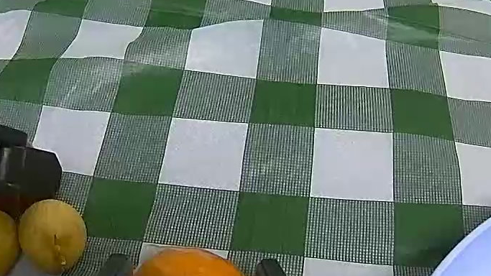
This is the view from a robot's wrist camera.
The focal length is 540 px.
Query: How much jaw opening does the small yellow fruit seen at [53, 234] require (inches)?
Result: 1.0 in.
Query: What's the depth of the small yellow fruit seen at [53, 234] in this frame (inches)?
Result: 7.3 in.
